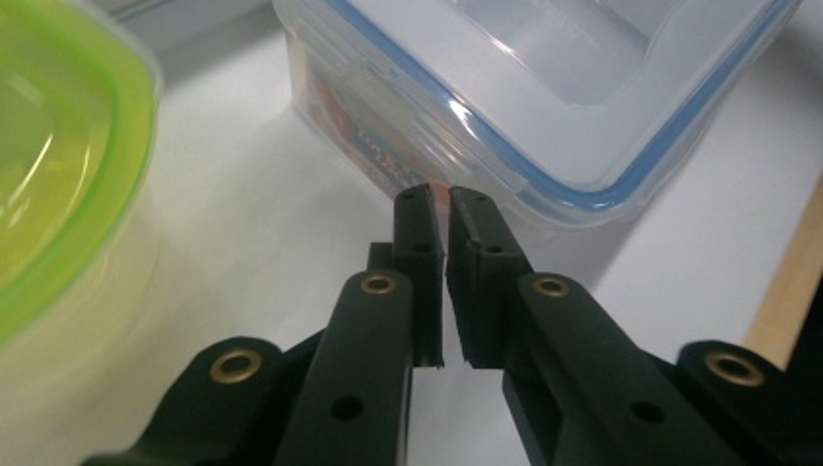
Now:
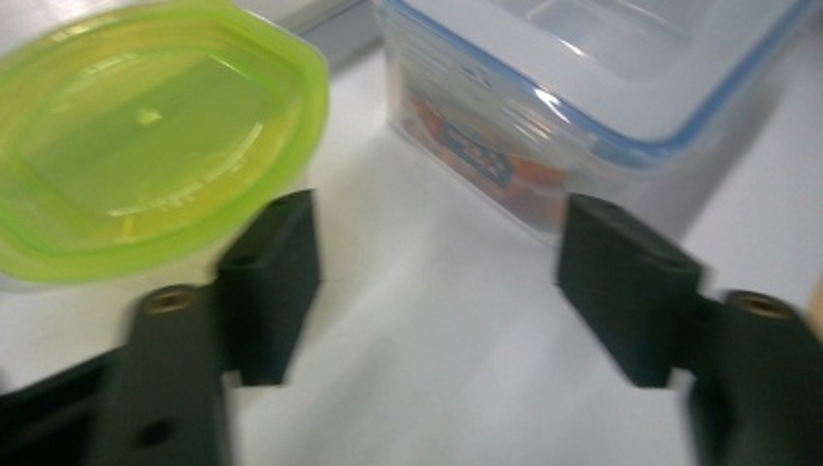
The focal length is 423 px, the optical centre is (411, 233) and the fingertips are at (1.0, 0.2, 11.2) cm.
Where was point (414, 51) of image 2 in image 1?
[311, 32]
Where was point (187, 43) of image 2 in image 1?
out of view
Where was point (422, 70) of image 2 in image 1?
[322, 61]
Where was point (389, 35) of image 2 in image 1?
[280, 8]
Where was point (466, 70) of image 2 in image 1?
[373, 66]
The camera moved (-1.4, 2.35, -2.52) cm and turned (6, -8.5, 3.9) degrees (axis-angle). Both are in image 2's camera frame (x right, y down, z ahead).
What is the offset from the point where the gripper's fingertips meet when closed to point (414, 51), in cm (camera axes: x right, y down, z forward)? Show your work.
Same point in image 1: (311, 32)
Lens distortion: small
Corrected for the turn = (311, 32) rotated by (-6, 8.5, -3.9) degrees = (367, 93)
Shift in x = 367 − 414 = -47 px
Pixels from centre = 367 − 411 = -44 px
Depth = (focal length × move right − pixels from centre × move ahead) ÷ shift = (423 × (-1.4) − (-44) × (-2.52)) ÷ (-47) = (-592.2 − 110.88) ÷ (-47) = -703.08 ÷ (-47) = 15.0 cm
Right of the camera = (x − centre x) × depth ÷ focal length = (414 − 411) × 15.0 ÷ 423 = 0.1 cm
Down from the camera = (y − centre y) × depth ÷ focal length = (51 − 233) × 15.0 ÷ 423 = -6.5 cm
Offset = (right, down, depth) − fingertips = (0.1, -6.5, 15.0) − (1.0, 0.2, 11.2) = (-0.9, -6.7, 3.8) cm
Would closing now pinch that exact spot? no
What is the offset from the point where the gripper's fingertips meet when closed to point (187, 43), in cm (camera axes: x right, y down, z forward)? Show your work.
Same point in image 1: out of view, so can't triangulate
Estimated depth ≈ 14.4 cm
Right of the camera = (x − centre x) × depth ÷ focal length = (187 − 411) × 14.4 ÷ 423 = -7.6 cm
Down from the camera = (y − centre y) × depth ÷ focal length = (43 − 233) × 14.4 ÷ 423 = -6.5 cm
Offset = (right, down, depth) − fingertips = (-7.6, -6.5, 14.4) − (1.0, 0.2, 11.2) = (-8.6, -6.7, 3.2) cm
Would closing now pinch that exact spot? no
